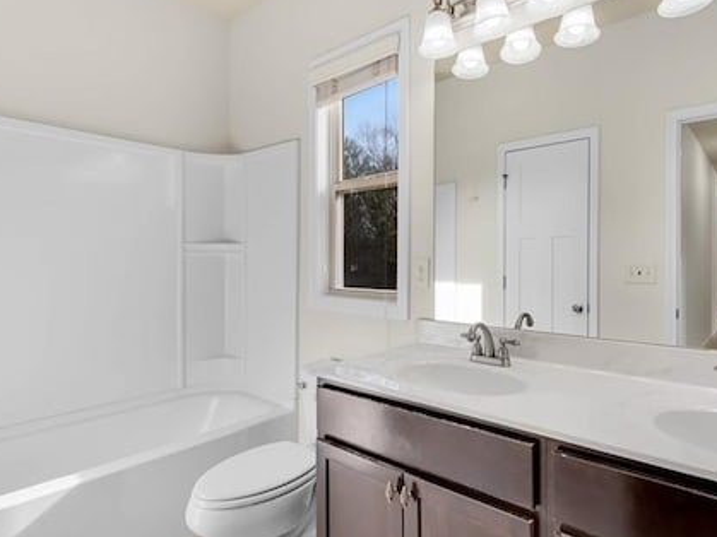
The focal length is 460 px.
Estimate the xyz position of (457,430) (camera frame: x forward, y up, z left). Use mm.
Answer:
(1084, -382, -240)

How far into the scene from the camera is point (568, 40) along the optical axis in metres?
1.40

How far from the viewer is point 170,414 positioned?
2658 mm

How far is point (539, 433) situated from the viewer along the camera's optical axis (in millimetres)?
942

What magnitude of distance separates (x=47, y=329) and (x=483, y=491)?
2.19 m

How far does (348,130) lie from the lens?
7.31 ft

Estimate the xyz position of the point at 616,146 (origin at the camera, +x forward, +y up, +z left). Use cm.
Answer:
(133, 37, -79)

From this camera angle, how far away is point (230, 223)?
2.94 meters

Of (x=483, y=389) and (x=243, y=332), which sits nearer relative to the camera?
(x=483, y=389)

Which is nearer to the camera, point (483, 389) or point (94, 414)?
point (483, 389)

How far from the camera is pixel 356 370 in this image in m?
1.40

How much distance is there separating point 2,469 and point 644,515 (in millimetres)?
2457

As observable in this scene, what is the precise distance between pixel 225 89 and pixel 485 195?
2.02 m

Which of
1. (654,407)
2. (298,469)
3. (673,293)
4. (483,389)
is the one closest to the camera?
(654,407)

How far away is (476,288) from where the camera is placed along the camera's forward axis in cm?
167

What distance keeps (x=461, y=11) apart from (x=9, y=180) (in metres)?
2.09

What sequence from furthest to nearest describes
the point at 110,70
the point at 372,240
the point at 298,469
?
the point at 110,70
the point at 372,240
the point at 298,469

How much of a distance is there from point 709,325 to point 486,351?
2.08ft

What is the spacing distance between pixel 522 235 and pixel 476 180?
28 cm

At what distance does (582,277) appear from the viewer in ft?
4.61

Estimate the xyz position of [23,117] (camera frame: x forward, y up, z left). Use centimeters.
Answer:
(233, 70, 152)

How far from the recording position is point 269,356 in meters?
2.64

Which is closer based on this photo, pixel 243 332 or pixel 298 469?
pixel 298 469
